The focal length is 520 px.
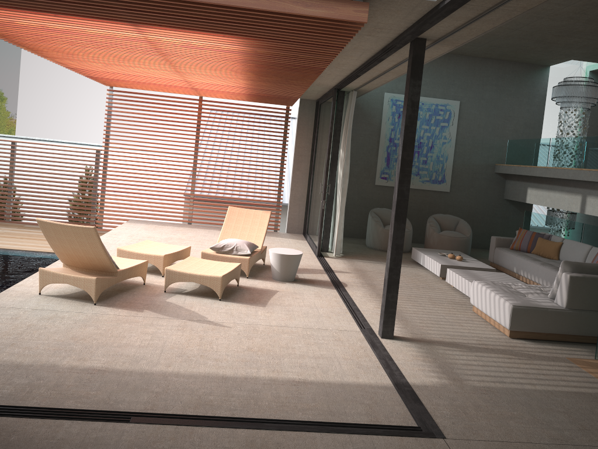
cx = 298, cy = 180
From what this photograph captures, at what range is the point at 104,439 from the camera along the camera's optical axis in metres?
2.93

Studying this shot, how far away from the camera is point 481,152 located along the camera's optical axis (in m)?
11.7

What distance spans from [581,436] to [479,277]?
12.6ft

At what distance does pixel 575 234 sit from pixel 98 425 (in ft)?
31.1

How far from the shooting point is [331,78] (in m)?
7.97

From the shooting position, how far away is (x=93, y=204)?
36.3 ft

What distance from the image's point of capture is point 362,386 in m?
4.01

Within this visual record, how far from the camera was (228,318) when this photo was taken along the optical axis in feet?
17.4

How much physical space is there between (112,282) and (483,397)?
380 centimetres

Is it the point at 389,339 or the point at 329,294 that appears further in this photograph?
the point at 329,294

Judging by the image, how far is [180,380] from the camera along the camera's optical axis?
12.5 feet

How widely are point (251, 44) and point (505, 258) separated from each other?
249 inches

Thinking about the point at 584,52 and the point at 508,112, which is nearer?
the point at 584,52

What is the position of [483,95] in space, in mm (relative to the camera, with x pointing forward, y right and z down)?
(11639, 4155, -1927)

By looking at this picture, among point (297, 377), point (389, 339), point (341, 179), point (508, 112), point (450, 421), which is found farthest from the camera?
point (508, 112)

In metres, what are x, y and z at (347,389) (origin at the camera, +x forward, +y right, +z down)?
(3.94, 0.37, 1.58)

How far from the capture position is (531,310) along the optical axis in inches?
215

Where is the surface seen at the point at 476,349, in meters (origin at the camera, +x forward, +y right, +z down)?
(5.04, 1.73, 1.65)

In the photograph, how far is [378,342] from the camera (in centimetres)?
495

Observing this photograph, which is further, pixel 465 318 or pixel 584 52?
pixel 584 52

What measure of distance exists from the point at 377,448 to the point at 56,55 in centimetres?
655

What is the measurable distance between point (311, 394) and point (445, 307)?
3.23 metres

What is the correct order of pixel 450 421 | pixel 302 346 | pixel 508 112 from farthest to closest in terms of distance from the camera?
1. pixel 508 112
2. pixel 302 346
3. pixel 450 421
